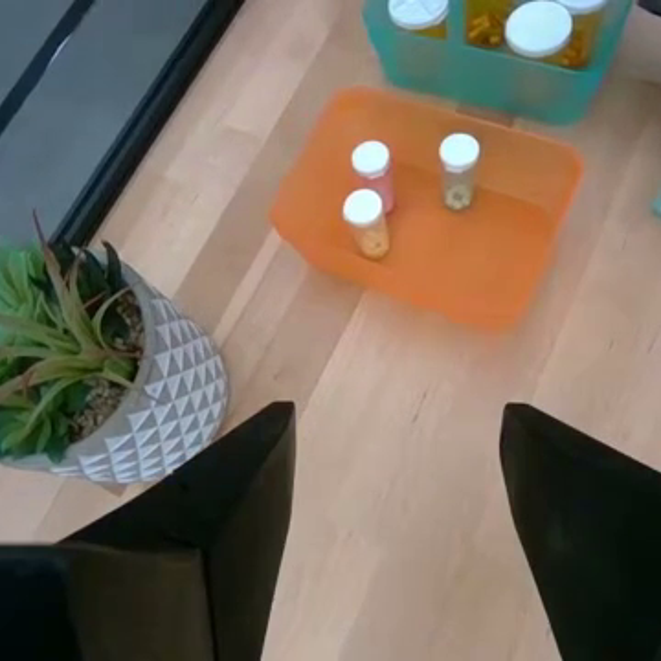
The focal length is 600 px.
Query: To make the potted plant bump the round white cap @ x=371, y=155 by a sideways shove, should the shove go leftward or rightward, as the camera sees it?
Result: rightward
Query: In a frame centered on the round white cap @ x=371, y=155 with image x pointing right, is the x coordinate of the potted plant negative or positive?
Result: negative
